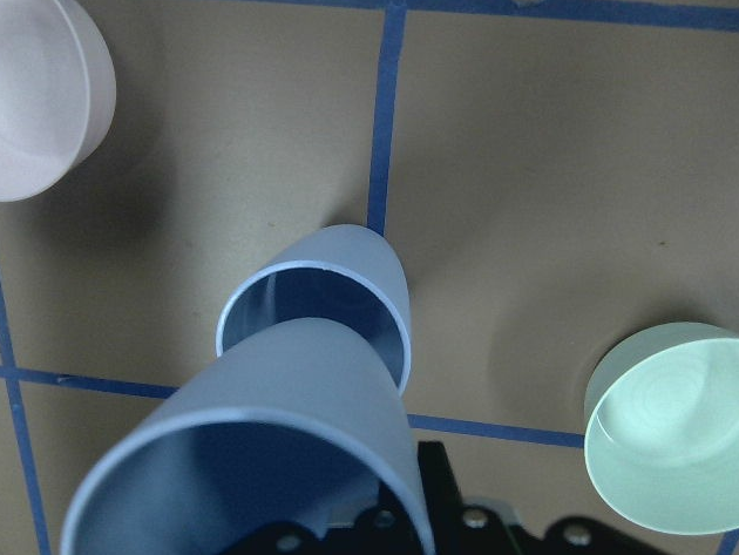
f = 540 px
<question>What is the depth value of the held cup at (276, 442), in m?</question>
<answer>Depth: 0.200 m.</answer>
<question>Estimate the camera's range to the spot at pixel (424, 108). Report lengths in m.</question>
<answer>About 0.275 m.</answer>
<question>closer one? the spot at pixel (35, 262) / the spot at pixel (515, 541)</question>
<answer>the spot at pixel (515, 541)</answer>
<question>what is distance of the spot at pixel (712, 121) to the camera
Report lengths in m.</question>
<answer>It's roughly 0.261 m from the lens.</answer>
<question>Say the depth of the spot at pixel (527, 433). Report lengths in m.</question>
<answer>The depth is 0.334 m.</answer>
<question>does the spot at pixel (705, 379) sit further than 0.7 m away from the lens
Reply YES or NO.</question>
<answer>NO</answer>
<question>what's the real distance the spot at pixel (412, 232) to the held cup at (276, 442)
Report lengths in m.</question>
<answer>It's about 0.142 m.</answer>
